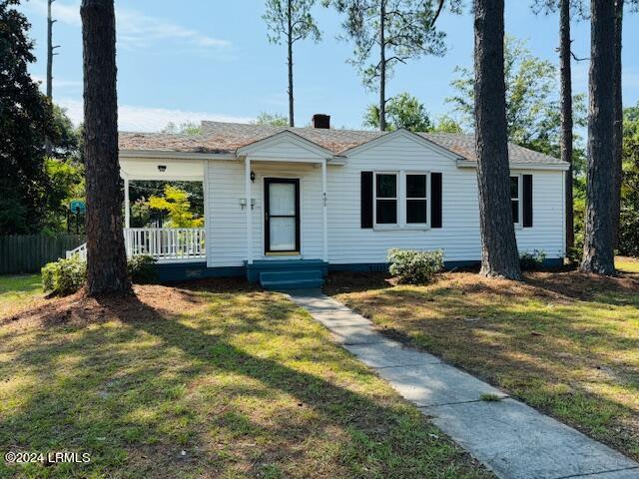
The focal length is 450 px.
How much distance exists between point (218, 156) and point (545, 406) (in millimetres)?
8690

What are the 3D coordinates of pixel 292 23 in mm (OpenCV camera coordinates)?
(-1408, -11081, 23000)

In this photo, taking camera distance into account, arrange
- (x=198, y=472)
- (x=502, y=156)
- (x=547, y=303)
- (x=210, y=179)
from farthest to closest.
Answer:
(x=210, y=179), (x=502, y=156), (x=547, y=303), (x=198, y=472)

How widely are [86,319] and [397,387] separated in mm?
4705

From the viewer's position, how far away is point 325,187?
11.1 metres

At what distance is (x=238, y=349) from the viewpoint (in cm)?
495

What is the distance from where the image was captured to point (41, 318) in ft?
21.2

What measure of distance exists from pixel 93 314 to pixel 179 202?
14.3 metres

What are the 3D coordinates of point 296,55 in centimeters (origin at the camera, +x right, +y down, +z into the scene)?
(-122, -955, 2327)

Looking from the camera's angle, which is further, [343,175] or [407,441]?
[343,175]

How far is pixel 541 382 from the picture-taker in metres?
3.88

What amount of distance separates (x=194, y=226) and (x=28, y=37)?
1013 centimetres

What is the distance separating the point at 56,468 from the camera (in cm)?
253

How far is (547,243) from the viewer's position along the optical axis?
13.1 m

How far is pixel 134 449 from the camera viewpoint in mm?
2711

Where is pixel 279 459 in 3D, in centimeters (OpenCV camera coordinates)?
(-23, 127, 259)

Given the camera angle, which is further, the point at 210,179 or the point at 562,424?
the point at 210,179

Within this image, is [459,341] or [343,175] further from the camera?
[343,175]

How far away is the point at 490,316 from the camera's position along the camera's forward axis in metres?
6.61

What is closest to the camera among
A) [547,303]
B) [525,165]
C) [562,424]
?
[562,424]

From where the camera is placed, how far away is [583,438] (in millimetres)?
2859

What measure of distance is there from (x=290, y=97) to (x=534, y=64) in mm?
16795

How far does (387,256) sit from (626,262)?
28.9 ft
